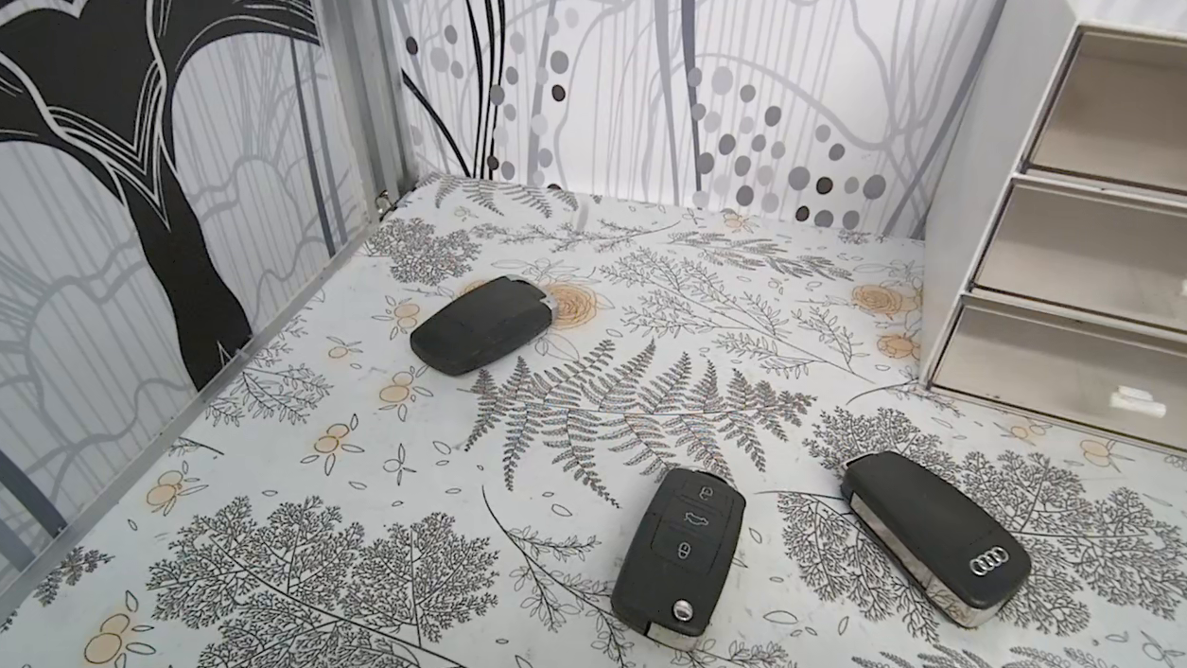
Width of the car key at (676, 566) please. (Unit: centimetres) 3.3 cm
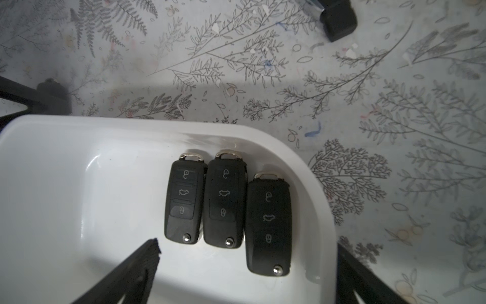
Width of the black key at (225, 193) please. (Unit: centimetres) 3.2 cm
